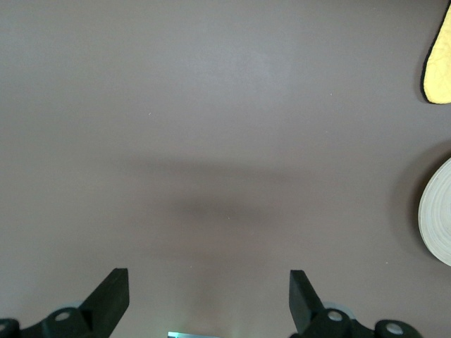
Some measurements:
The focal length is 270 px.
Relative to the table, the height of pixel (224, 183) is 0 centimeters.
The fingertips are 43 centimeters off the table.
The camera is 57 centimeters above the table.
